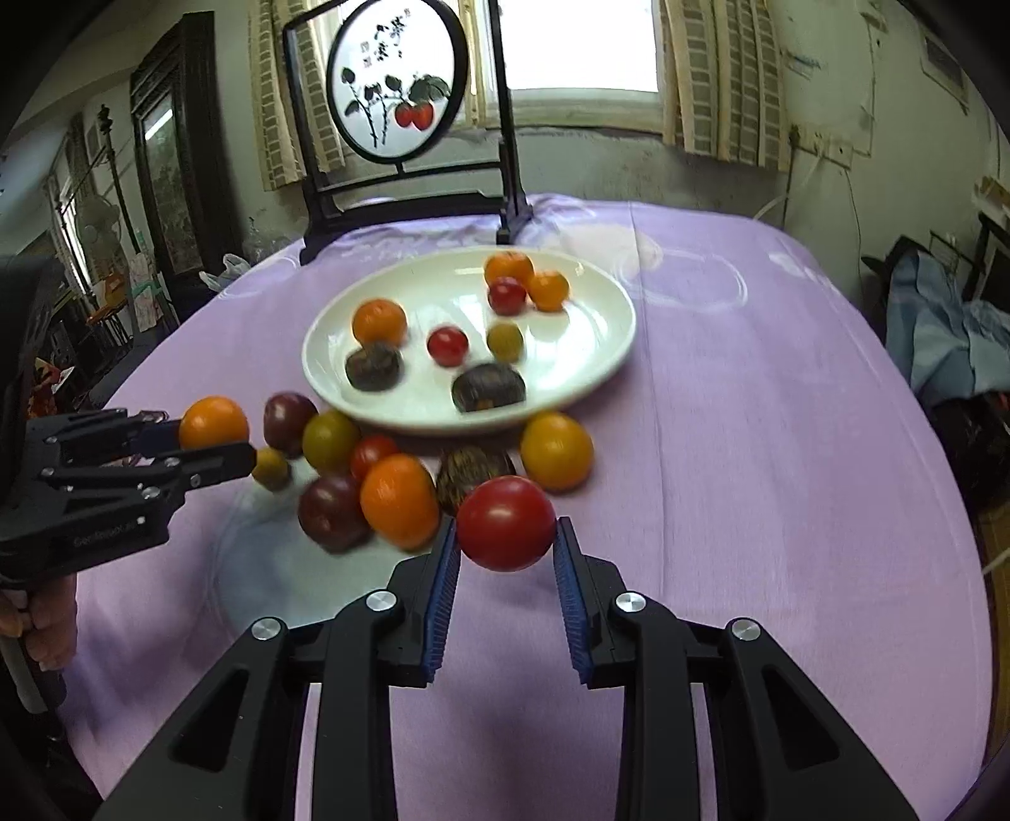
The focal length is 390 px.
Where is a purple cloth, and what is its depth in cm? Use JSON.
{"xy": [758, 443], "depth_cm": 20.3}
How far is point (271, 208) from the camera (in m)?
1.18
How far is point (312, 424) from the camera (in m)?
0.21
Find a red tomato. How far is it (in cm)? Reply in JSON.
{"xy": [505, 521], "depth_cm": 10.8}
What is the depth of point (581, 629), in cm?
7.3
